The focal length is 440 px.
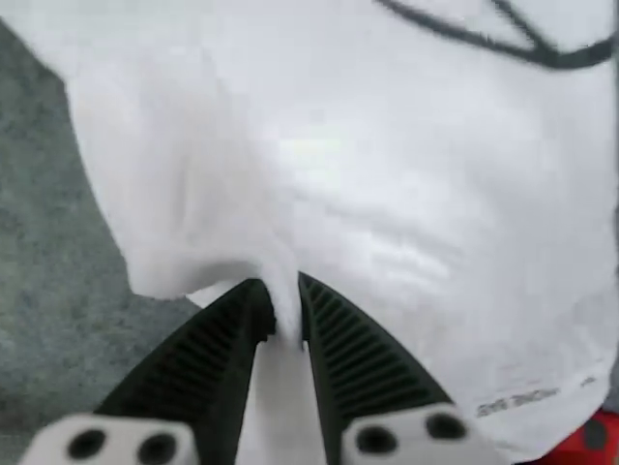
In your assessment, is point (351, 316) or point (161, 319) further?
point (161, 319)

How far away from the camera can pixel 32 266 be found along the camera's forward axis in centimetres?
17.3

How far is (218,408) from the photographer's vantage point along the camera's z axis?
0.086m

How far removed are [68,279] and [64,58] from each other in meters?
0.086

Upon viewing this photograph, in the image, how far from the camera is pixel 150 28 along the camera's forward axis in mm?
125

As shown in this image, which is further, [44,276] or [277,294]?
[44,276]

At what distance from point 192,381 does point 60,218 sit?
0.335 ft

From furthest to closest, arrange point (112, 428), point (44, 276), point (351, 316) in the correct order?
1. point (44, 276)
2. point (351, 316)
3. point (112, 428)

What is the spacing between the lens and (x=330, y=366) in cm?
9.6

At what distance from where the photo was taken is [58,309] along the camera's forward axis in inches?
7.16

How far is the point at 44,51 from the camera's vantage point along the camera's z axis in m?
0.128

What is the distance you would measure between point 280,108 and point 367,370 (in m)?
0.078

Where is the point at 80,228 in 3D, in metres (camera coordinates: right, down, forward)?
(-0.082, 0.000, 0.161)

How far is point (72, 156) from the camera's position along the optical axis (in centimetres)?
14.8

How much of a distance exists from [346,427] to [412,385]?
0.67 inches

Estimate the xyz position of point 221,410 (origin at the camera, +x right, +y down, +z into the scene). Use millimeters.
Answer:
(-16, 36, 87)

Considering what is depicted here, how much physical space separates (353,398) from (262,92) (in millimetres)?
88

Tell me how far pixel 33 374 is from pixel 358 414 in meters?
0.183

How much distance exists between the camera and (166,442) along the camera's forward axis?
0.240ft

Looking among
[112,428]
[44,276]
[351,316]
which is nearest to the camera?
[112,428]

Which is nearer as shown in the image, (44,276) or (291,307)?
(291,307)

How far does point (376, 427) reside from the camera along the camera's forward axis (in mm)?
76

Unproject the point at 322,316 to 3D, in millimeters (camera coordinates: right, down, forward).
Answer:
(5, 23, 113)
